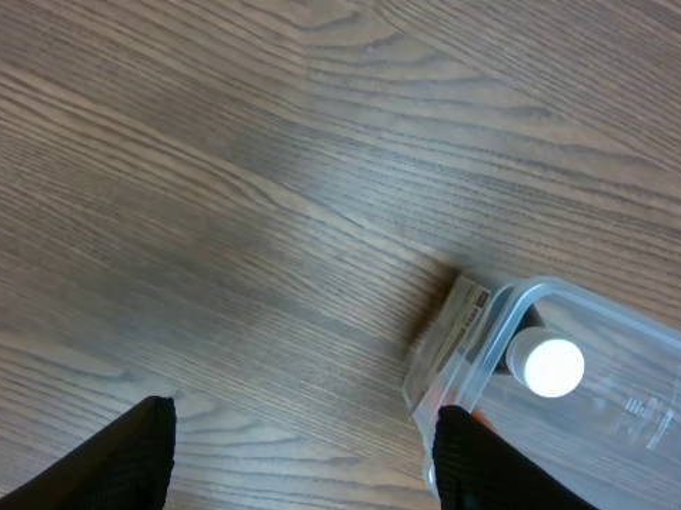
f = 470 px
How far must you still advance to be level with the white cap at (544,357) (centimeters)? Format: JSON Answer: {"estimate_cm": 10.5}
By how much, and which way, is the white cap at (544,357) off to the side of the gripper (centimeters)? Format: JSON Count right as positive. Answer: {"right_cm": 11.5}
